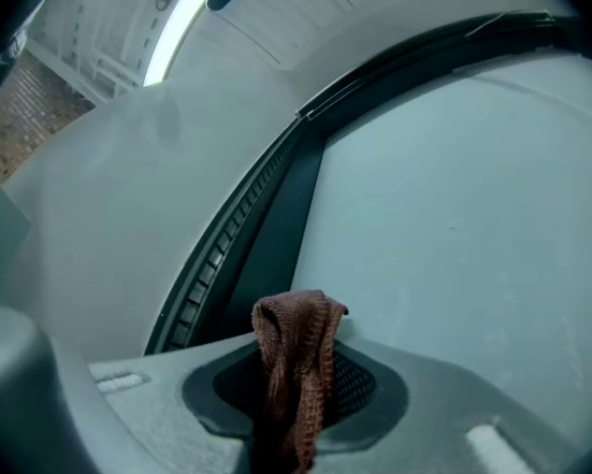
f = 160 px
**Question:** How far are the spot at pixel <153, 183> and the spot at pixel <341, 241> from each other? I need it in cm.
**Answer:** 24.5

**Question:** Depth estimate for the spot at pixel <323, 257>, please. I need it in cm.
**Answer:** 15.9

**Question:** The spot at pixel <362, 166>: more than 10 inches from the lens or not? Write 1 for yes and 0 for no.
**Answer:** 0

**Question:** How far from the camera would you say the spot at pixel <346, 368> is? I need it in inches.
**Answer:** 2.5

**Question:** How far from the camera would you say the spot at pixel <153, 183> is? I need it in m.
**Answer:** 0.170

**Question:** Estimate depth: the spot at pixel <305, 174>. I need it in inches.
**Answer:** 10.5

